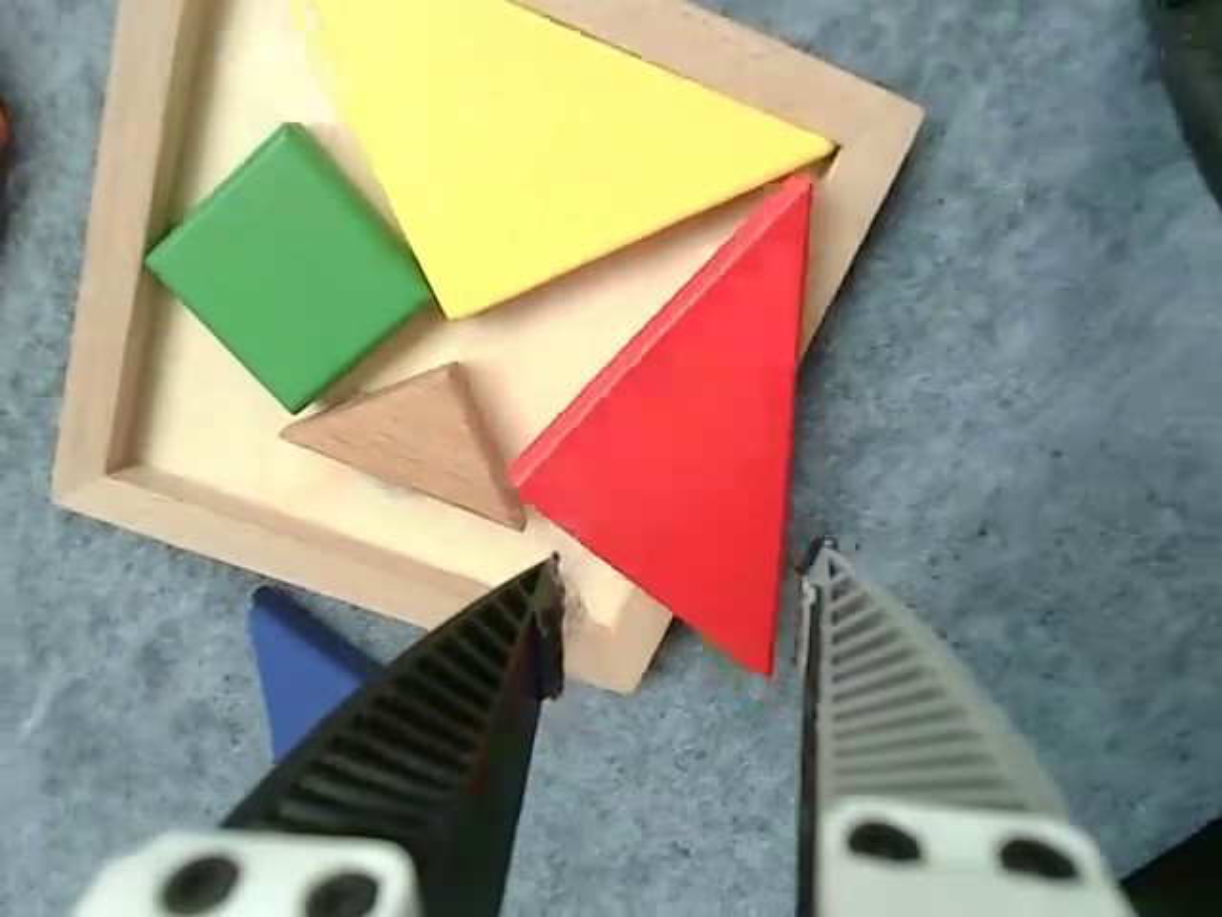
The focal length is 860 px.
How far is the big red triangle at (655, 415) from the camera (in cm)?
14.6
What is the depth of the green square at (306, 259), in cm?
15.5
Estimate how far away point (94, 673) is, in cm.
19.2
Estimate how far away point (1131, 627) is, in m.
0.179
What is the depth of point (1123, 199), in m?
0.147
